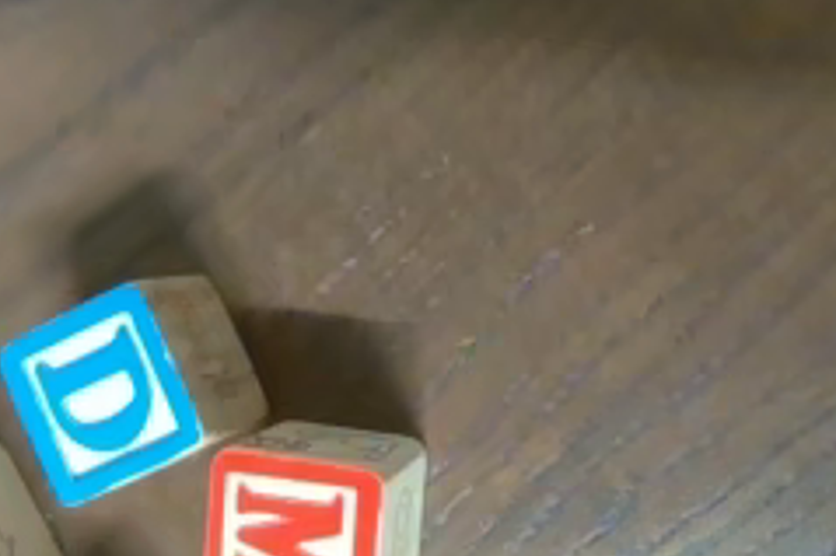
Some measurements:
Judging by the image, how wide do you think the blue-faced cube seen at <134, 386> is (centimetres)? No need to be exact. Leave out the unit.
Answer: 4
Estimate the distance between the camera and the blue-faced cube seen at <134, 386>. (Unit: centimetres) No need to be exact. Leave out the unit.
Answer: 19
